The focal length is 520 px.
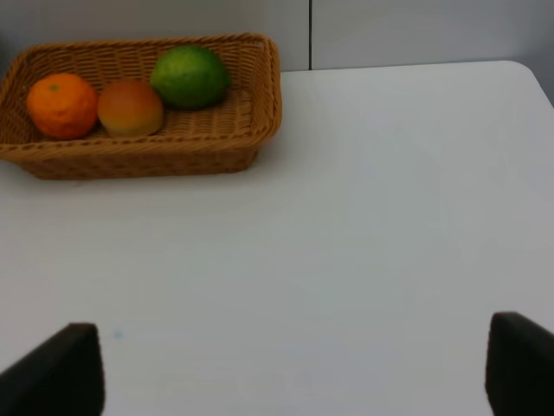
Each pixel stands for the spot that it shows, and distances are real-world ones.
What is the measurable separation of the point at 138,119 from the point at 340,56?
0.860ft

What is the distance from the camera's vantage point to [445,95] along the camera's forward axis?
2.000ft

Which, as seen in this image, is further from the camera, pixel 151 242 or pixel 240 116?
pixel 240 116

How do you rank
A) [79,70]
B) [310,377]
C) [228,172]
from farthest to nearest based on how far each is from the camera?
[79,70]
[228,172]
[310,377]

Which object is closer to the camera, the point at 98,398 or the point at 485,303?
the point at 98,398

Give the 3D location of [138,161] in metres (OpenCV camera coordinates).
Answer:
(-0.135, -0.049, 0.511)

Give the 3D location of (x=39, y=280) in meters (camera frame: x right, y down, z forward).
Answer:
(-0.209, 0.060, 0.466)

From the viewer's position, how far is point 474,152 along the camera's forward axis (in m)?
0.541

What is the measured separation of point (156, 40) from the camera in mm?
606

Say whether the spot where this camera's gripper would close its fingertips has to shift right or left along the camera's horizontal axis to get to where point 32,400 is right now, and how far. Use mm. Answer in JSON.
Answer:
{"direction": "left", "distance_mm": 46}

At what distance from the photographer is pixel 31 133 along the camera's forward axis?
568 millimetres

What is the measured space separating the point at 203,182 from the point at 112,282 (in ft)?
0.456

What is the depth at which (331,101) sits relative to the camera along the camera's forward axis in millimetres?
616

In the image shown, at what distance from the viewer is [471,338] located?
0.402 metres

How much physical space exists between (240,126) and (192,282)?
7.83 inches

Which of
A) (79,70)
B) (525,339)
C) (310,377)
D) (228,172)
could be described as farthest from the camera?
(79,70)

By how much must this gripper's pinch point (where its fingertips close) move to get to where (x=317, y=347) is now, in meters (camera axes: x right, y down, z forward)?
(0.027, 0.074, 0.285)

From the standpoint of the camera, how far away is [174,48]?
0.570 meters

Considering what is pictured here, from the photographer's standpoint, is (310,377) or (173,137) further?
(173,137)

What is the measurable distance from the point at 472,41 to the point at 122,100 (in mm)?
410

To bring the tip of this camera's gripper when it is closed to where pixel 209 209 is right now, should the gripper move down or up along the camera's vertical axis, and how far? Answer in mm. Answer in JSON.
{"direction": "up", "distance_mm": 33}

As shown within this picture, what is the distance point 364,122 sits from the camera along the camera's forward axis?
0.586 metres

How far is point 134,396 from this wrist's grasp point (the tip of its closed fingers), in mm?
308

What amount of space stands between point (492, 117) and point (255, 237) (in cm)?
30.2

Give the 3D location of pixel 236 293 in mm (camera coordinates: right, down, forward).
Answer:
(-33, 69, 443)

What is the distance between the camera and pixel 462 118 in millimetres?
580

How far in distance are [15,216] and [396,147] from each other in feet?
1.291
